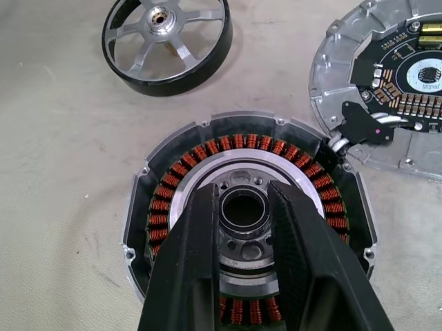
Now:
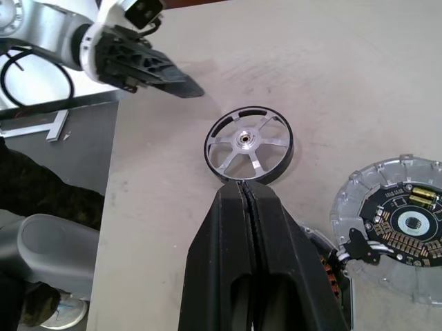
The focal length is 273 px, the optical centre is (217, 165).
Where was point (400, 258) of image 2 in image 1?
[419, 127]
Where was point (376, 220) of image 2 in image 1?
[375, 85]
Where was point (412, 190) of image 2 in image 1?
[421, 29]
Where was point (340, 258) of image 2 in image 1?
[335, 148]
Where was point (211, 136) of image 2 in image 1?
[110, 27]
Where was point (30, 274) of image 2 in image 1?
out of view
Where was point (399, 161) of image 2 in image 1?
out of view
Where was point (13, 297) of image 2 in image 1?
out of view
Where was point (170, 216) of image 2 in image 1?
[72, 155]
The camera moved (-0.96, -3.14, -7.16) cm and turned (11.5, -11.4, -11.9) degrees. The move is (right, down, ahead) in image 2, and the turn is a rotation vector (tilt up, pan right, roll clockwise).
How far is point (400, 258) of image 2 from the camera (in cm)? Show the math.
Match in image 1: (419, 127)
Lens distortion: small
Without the rotation = (419, 127) rotated by (-11.5, 11.4, 11.9) degrees = (520, 238)
Disparity in x = 520 − 400 = 120 px
Pixels from centre = 520 − 217 = 303 px
Depth = (focal length × move right − pixels from centre × move ahead) ÷ disparity = (273 × (-0.96) − 303 × (-7.16)) ÷ 120 = (-262.08 − (-2169.48)) ÷ 120 = 1907.4 ÷ 120 = 15.9 cm
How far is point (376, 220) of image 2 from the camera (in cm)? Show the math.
Match in image 1: (375, 85)
Lens distortion: small
Without the rotation = (375, 85) rotated by (-11.5, 11.4, 11.9) degrees = (462, 178)
Disparity in x = 462 − 376 = 86 px
Pixels from centre = 462 − 217 = 245 px
Depth = (focal length × move right − pixels from centre × move ahead) ÷ disparity = (273 × (-0.96) − 245 × (-7.16)) ÷ 86 = (-262.08 − (-1754.2)) ÷ 86 = 1492.12 ÷ 86 = 17.4 cm
